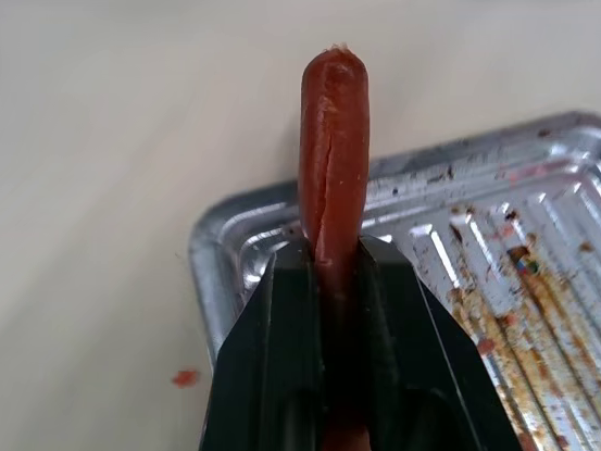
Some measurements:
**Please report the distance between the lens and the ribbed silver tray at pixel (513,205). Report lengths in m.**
It's 0.126 meters away.

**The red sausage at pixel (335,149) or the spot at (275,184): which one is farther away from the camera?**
Looks like the spot at (275,184).

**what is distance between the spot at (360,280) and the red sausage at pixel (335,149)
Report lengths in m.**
Close to 0.026 meters.

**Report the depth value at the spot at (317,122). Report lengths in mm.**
The spot at (317,122) sits about 87 millimeters away.

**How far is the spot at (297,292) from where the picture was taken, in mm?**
Roughly 70 millimeters.

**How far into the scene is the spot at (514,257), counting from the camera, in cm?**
Roughly 12.0 centimeters.

